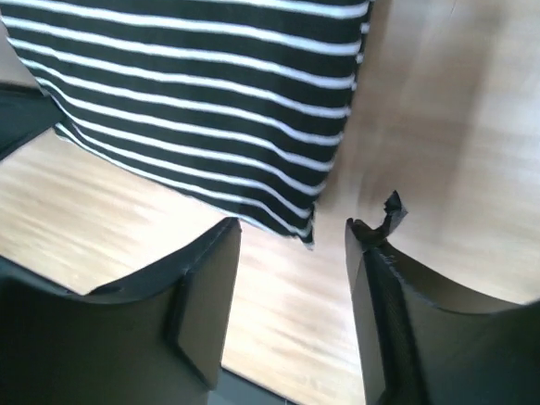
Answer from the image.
Query: For alignment with the cloth at pixel column 202, row 75, is a left correction of the hand required? Write 1 for yes and 0 for no.
Result: 1
Query: How far in the gripper's pointing direction does the cloth at pixel column 202, row 75 lie beyond the fingertips?
Result: Something like 4.6 cm.
